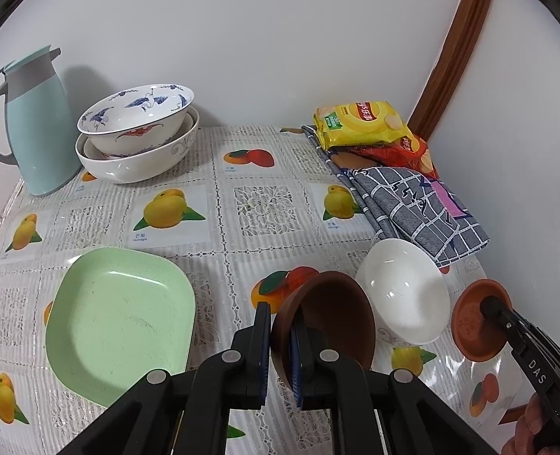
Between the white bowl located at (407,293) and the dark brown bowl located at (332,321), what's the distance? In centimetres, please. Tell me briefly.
Approximately 17.8 cm.
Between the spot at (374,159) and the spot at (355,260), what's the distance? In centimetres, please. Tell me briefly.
Approximately 26.6 cm.
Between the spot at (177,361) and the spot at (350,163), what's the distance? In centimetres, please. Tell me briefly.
Approximately 40.9 cm.
